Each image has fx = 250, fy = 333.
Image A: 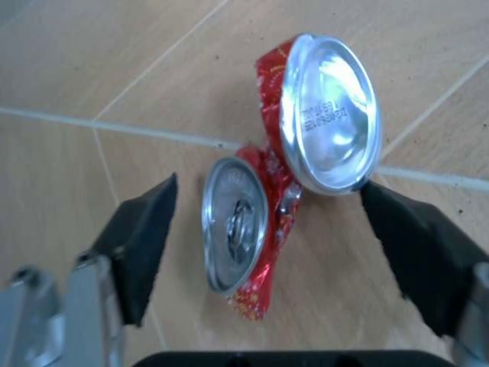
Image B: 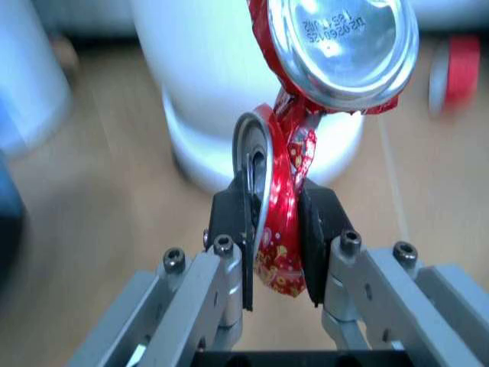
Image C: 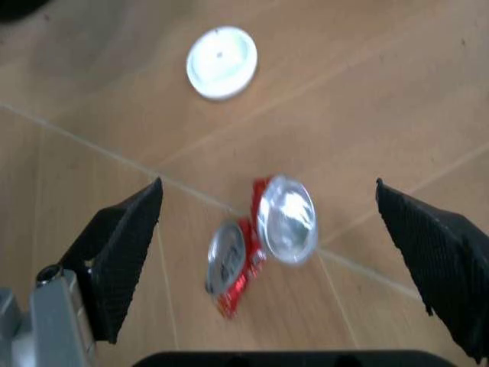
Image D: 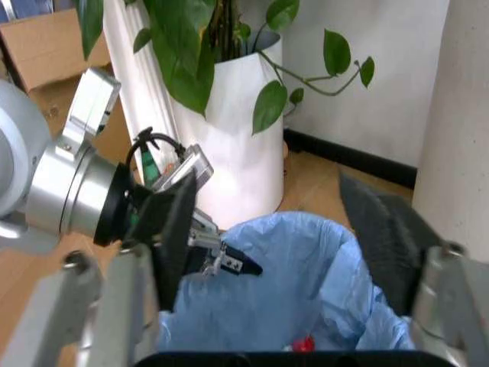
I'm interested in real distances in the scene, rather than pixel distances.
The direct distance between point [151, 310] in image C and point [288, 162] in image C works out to 161 millimetres.
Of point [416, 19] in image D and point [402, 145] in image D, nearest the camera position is point [416, 19] in image D.
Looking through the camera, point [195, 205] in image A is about 149 millimetres away.
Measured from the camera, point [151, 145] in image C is 279 millimetres away.
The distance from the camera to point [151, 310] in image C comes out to 210 millimetres.
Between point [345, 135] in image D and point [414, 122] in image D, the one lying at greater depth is point [345, 135] in image D.
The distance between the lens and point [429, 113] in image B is 516 millimetres.
